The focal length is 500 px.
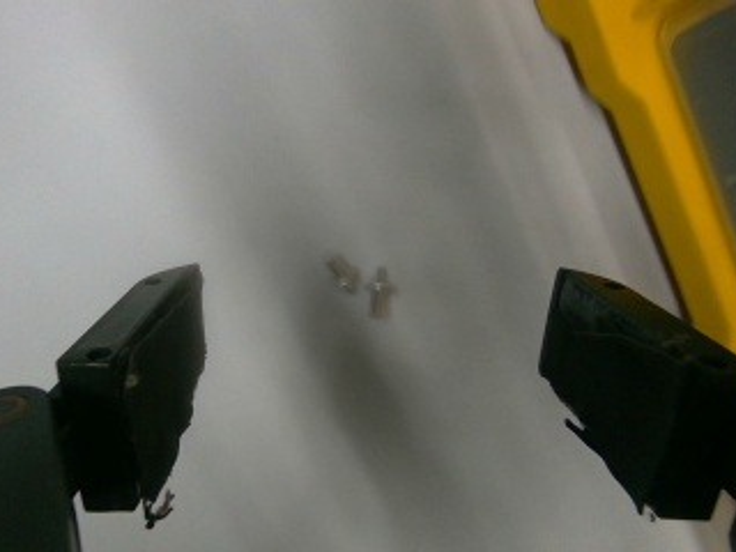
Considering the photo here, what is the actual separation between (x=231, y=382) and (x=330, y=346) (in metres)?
0.036

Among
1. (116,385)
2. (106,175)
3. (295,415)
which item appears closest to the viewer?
(116,385)

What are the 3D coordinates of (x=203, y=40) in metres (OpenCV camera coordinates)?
(-0.051, -0.073, 0.150)

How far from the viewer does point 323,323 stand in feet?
0.551

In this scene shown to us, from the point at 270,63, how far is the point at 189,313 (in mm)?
98

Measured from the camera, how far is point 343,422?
0.174m

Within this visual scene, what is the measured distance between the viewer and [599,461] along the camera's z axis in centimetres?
19.4

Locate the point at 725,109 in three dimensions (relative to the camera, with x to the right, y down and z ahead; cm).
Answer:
(9.4, -4.4, 14.1)

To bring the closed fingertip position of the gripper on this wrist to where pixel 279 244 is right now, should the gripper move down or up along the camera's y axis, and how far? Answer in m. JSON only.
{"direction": "up", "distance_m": 0.019}

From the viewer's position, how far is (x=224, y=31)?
151 mm

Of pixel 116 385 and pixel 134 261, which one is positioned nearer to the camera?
pixel 116 385

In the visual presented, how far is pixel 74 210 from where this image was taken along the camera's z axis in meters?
0.149

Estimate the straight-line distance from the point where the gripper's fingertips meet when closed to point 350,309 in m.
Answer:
0.057

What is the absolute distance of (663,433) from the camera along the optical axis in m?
0.074

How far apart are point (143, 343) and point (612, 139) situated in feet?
0.549

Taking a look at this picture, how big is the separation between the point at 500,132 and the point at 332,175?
58mm

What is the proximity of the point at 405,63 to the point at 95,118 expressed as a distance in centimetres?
9.9

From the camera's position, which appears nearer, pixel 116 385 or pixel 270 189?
pixel 116 385

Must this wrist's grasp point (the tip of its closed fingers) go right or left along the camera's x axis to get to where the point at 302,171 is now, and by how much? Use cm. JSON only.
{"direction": "left", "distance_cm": 2.0}

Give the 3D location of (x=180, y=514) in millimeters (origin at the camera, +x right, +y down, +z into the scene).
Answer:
(-65, 83, 167)

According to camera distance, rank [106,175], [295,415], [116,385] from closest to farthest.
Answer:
[116,385]
[106,175]
[295,415]

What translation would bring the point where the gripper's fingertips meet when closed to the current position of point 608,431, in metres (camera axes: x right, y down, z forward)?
(0.041, 0.017, -0.026)

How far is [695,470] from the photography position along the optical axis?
0.075m

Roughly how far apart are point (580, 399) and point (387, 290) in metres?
0.085

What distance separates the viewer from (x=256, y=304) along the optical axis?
0.535 feet

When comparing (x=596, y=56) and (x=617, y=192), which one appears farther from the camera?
(x=617, y=192)

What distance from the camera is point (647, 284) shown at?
0.187 metres
